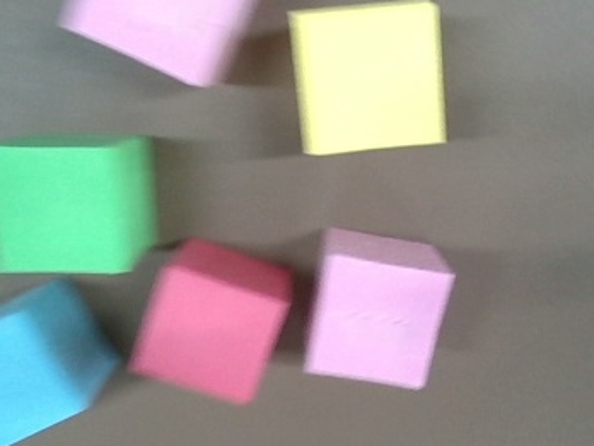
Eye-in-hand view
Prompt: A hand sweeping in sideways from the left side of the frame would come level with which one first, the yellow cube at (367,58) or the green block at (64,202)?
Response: the green block

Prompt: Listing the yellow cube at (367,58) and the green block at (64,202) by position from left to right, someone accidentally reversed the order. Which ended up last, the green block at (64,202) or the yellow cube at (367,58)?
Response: the green block

